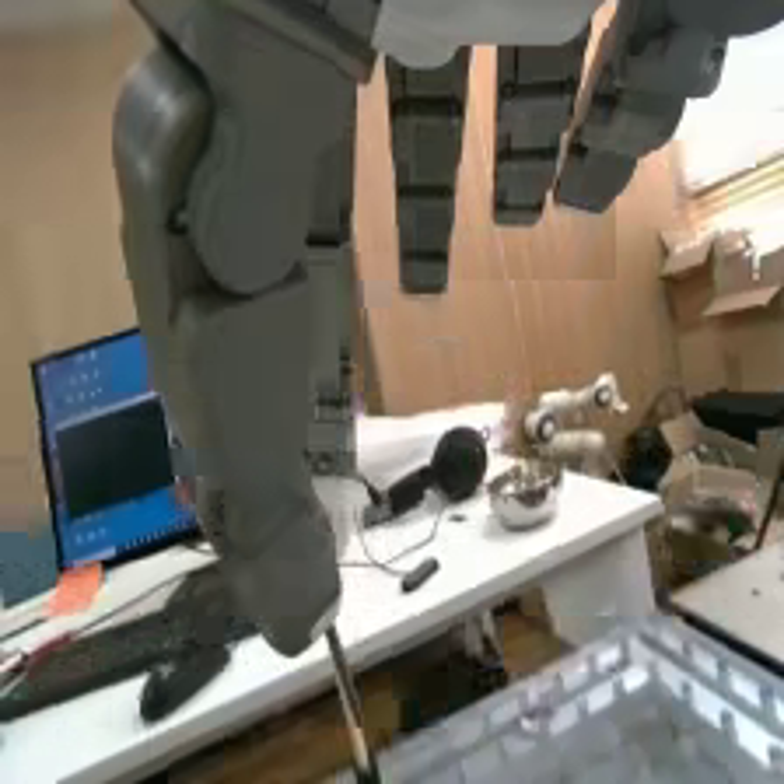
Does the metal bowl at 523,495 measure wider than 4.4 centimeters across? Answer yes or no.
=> yes
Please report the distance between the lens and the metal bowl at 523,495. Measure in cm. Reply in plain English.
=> The metal bowl at 523,495 lies at roughly 70.4 centimeters from the camera.
